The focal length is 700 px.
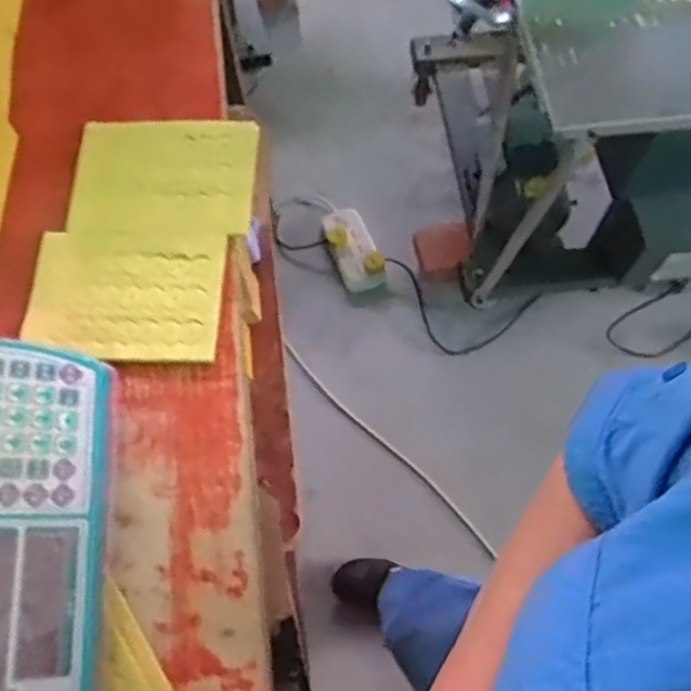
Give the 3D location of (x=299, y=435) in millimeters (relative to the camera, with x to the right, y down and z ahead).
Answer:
(-95, 187, 1442)

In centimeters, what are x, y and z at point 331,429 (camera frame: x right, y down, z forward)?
(-2.8, 17.5, 145.6)

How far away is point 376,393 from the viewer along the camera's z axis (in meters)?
1.463

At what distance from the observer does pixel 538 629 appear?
0.290 m

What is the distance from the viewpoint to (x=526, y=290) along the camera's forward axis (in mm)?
1368

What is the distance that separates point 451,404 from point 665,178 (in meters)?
0.575

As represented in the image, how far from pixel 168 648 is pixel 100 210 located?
0.366m

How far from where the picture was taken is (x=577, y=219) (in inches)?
54.46

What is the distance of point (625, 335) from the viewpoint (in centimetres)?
151.3

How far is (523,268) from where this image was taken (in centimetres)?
135.1

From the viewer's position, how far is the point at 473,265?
1414 millimetres

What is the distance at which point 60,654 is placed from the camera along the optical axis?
443 millimetres

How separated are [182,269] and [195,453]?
159 millimetres

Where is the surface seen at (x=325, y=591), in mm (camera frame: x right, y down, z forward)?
(-37, 458, 1296)

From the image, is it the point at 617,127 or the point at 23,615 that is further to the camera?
the point at 617,127

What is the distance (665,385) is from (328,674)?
107.6cm

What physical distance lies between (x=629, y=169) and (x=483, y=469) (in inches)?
24.23

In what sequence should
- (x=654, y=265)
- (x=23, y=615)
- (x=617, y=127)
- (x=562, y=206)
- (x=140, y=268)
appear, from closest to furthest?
(x=23, y=615) → (x=140, y=268) → (x=617, y=127) → (x=654, y=265) → (x=562, y=206)

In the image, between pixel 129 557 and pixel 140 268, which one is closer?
pixel 129 557

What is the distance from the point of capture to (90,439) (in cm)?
50.6

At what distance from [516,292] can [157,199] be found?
2.886 feet

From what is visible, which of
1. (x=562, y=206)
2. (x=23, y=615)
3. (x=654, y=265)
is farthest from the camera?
(x=562, y=206)

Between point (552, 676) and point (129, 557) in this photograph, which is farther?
point (129, 557)
